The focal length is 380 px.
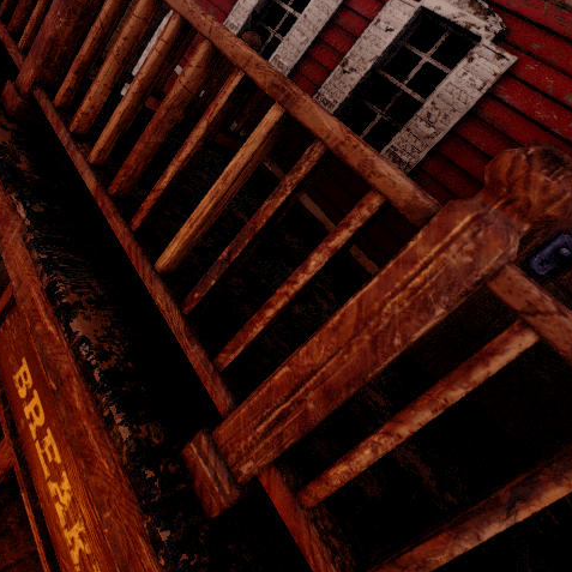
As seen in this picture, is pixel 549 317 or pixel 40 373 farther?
pixel 40 373

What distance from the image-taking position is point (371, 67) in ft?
13.0

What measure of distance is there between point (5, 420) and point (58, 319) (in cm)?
60

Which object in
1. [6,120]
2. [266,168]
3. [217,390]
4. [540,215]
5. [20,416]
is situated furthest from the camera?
[266,168]

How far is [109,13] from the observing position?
1.42 metres

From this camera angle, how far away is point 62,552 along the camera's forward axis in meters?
1.27

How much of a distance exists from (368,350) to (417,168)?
3.46 meters

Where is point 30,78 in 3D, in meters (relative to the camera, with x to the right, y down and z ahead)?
(-1.20, -0.97, 1.61)

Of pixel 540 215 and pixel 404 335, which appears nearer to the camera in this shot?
pixel 540 215

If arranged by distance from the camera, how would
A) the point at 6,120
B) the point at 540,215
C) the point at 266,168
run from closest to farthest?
the point at 540,215 → the point at 6,120 → the point at 266,168

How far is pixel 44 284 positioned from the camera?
48.1 inches

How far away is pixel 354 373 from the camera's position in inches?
34.3

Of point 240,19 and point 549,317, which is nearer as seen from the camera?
point 549,317

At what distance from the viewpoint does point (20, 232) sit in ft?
4.50

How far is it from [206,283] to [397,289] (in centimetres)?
56

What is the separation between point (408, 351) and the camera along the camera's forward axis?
278 centimetres

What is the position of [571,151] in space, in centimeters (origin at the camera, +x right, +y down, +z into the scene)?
(234, -113, 326)

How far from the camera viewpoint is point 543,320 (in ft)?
2.38

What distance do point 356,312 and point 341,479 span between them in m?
0.38

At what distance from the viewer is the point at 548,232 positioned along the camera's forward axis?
238 centimetres

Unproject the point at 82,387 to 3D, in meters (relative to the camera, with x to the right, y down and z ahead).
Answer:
(-0.62, 0.30, 1.16)

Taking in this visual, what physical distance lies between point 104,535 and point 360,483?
93cm

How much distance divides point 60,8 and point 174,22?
743mm
